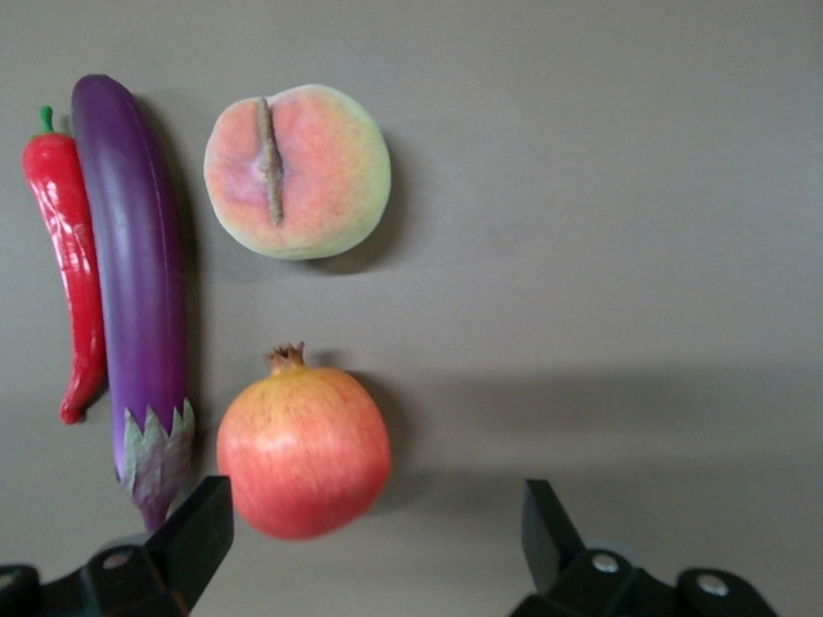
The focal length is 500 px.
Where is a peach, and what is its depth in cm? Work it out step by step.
Position in the image: (296, 167)
Opposite edges: (210, 195), (387, 154)
Size in the image = √((387 - 210)² + (195 - 154)²) = 182 px
Real size ≈ 7.9 cm
Distance = focal length × real size / size in the image = 500 × 7.9 / 182 = 21.7 cm
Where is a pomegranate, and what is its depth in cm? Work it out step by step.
Position in the image: (304, 453)
Opposite edges: (250, 522), (356, 380)
Size in the image = √((356 - 250)² + (522 - 380)²) = 177 px
Real size ≈ 7.6 cm
Distance = focal length × real size / size in the image = 500 × 7.6 / 177 = 21.5 cm
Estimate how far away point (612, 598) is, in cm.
9.5
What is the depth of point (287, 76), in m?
0.273
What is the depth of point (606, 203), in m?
0.254
